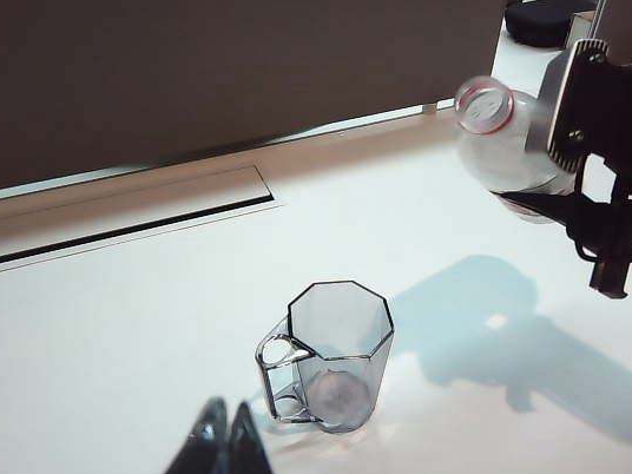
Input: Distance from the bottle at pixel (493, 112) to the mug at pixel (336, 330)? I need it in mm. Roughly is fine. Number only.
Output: 224
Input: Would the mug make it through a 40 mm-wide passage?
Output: No
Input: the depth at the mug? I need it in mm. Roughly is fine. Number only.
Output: 451
